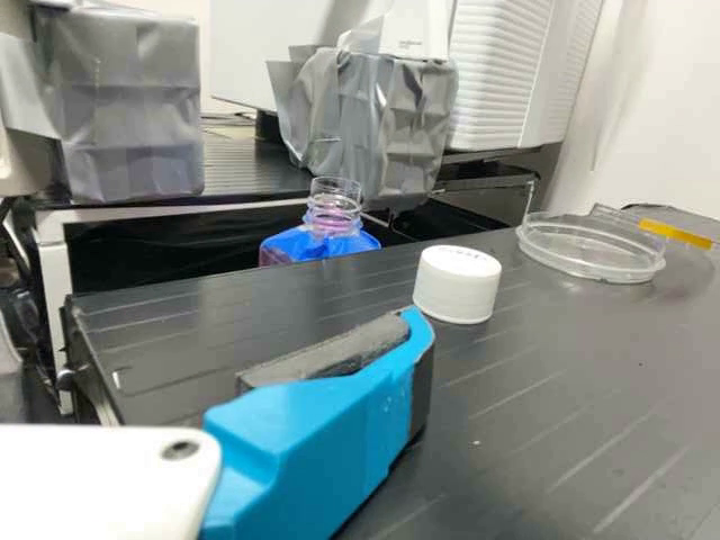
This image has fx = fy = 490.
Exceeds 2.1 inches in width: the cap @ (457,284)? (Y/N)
N
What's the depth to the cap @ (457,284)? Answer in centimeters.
22.3 centimeters
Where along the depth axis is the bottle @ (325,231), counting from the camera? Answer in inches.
12.2 inches
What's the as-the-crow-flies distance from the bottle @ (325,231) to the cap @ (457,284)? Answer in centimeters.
11.3 centimeters
